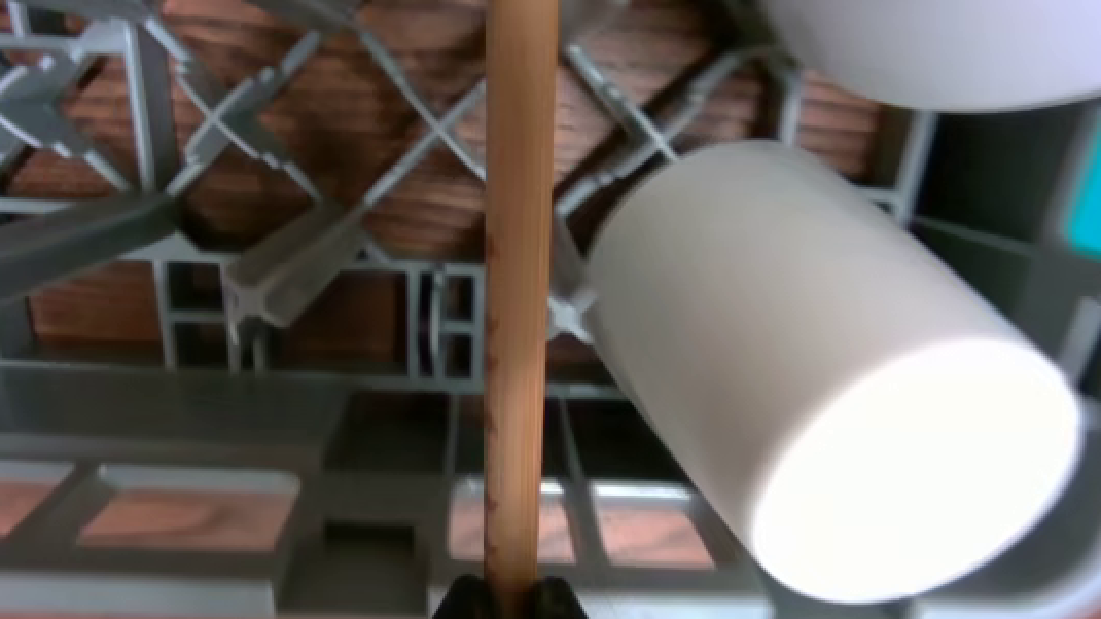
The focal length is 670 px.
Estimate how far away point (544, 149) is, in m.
0.072
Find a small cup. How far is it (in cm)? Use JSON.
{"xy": [834, 391], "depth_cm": 10.4}
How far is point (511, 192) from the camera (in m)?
0.073
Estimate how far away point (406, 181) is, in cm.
19.1
